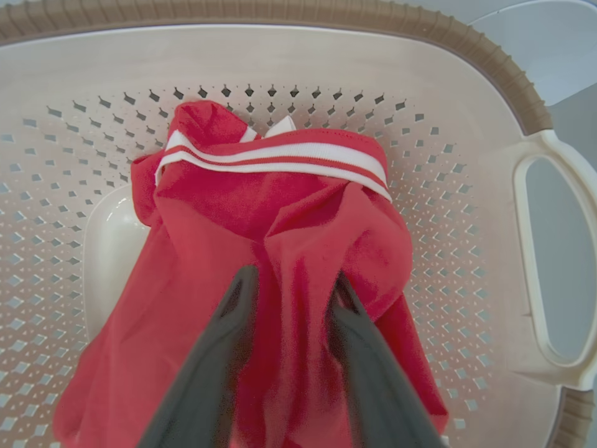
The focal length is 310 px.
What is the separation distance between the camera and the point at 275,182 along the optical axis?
0.429 ft

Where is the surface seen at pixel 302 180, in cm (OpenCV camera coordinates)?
(0.2, -1.8, 12.8)

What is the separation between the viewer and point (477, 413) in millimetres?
154

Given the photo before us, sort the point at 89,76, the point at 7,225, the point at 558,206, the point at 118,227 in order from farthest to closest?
the point at 558,206 → the point at 118,227 → the point at 7,225 → the point at 89,76

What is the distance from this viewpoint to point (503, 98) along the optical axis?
0.12 meters

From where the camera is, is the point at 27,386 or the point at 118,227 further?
the point at 118,227

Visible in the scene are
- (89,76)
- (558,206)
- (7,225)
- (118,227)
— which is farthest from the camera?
(558,206)

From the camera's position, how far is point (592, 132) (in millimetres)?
305

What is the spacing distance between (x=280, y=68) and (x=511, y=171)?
4.48 inches

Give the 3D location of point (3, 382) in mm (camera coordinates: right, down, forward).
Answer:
(-156, 84, 154)

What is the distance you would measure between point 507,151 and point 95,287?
27.7 cm

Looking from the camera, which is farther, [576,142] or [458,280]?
[576,142]

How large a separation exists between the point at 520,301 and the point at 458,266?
0.04 meters

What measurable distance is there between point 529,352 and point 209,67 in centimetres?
19.3

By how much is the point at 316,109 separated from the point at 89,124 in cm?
11.8

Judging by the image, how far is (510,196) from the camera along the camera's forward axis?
13.9cm

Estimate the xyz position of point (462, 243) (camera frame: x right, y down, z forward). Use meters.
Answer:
(0.091, 0.011, 0.168)

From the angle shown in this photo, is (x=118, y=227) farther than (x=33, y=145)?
Yes

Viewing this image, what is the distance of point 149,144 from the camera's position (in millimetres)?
176

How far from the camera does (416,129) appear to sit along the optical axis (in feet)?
0.52

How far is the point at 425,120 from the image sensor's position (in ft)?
0.50

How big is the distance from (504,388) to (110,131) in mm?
241

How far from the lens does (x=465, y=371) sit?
0.17m
